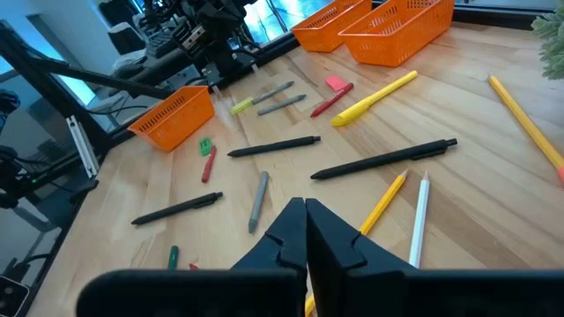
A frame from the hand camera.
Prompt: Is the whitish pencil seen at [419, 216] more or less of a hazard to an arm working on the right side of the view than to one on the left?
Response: More

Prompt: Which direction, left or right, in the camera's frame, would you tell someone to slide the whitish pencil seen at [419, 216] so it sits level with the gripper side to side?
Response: Left

